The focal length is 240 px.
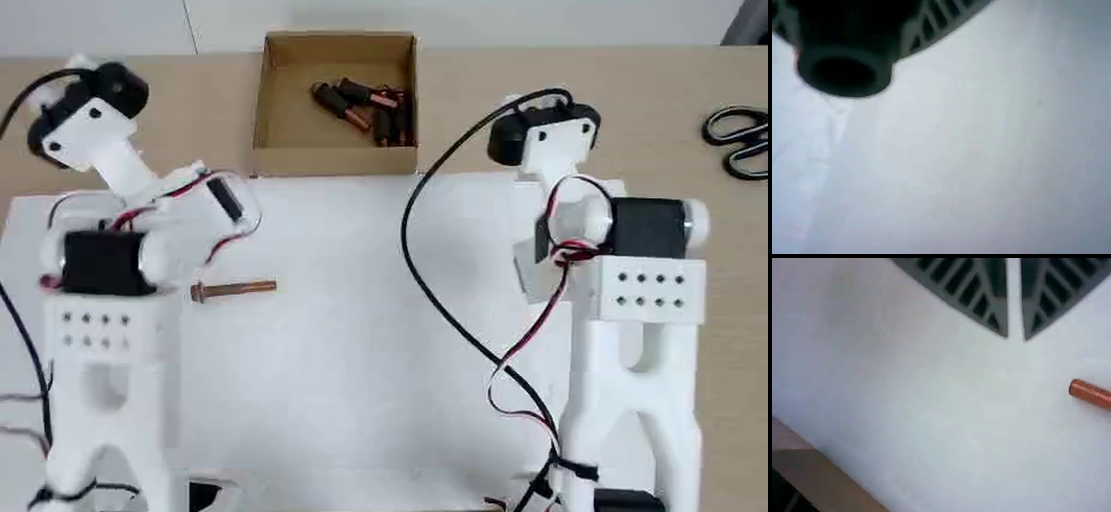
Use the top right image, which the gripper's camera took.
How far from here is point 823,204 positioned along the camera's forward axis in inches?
10.47

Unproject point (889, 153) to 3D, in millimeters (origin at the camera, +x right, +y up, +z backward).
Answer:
(-62, -29, -258)

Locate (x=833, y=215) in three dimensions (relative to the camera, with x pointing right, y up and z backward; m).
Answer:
(-0.127, -0.099, -0.269)

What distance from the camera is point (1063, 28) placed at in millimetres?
241

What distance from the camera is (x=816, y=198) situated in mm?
264

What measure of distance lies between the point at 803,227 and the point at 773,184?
0.193ft

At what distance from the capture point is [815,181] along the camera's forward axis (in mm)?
260

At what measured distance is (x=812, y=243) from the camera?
10.80 inches

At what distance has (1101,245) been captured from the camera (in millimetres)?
289

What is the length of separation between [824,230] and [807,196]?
4.4cm

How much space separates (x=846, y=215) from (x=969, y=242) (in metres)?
0.144

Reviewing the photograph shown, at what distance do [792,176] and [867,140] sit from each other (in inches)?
3.64

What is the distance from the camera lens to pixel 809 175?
25.9 cm

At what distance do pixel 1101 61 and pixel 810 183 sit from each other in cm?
33.5

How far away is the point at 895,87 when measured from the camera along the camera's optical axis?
0.245 metres

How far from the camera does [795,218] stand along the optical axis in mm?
268

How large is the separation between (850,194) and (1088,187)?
0.267 metres

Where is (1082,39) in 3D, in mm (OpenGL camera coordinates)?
(138, 89, -243)
